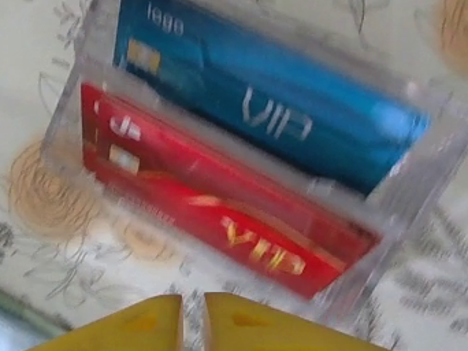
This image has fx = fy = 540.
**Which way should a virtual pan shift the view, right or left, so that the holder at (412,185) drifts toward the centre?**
right

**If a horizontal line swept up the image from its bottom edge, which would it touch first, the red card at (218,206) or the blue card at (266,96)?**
the red card

